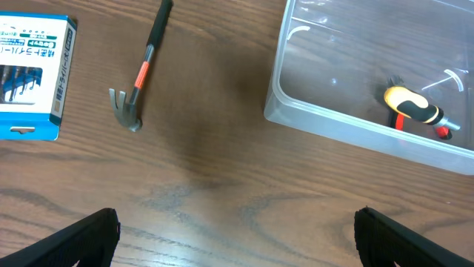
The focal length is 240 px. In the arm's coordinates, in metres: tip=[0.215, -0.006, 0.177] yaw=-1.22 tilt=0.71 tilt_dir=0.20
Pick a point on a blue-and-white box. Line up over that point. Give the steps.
Blue-and-white box: at (37, 34)
Spot straight below the gripper: (215, 201)
Error right in the picture ≈ -0.214 m
Error up in the picture ≈ 0.186 m
Picture right, in the arm's axes = (cos(yaw), sin(yaw)) = (cos(-1.22), sin(-1.22)) = (0.344, -0.939)
Picture up, in the arm's axes = (-sin(yaw), cos(yaw)) = (0.939, 0.344)
Move = error right · picture right + error up · picture up = -0.214 · (0.344, -0.939) + 0.186 · (0.939, 0.344) = (0.101, 0.265) m
Target = tip + move = (0.215, -0.006) + (0.101, 0.265) = (0.316, 0.259) m
Length of the move = √(0.101² + 0.265²) = 0.284 m
Lined up already (within 0.02 m)? 0.284 ≥ 0.02, so no
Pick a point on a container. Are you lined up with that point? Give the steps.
Container: at (352, 43)
Spot straight below the gripper: (215, 201)
Error right in the picture ≈ 0.193 m
Error up in the picture ≈ 0.223 m
Picture right, in the arm's axes = (cos(yaw), sin(yaw)) = (cos(-1.22), sin(-1.22)) = (0.344, -0.939)
Picture up, in the arm's axes = (-sin(yaw), cos(yaw)) = (0.939, 0.344)
Move = error right · picture right + error up · picture up = 0.193 · (0.344, -0.939) + 0.223 · (0.939, 0.344) = (0.276, -0.105) m
Target = tip + move = (0.215, -0.006) + (0.276, -0.105) = (0.491, -0.111) m
Length of the move = √(0.276² + (-0.105)²) = 0.295 m
Lined up (within 0.02 m)? 0.295 ≥ 0.02, so no
